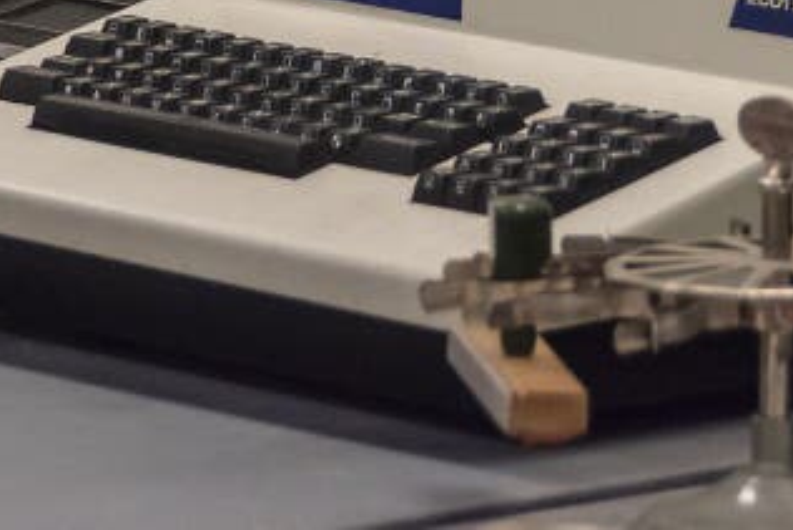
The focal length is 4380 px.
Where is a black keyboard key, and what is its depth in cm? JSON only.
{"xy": [179, 136], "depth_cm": 163.9}
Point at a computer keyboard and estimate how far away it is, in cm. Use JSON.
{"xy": [342, 114], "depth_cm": 163.8}
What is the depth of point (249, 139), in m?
1.62
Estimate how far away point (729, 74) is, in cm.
165.9
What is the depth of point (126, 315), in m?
1.64
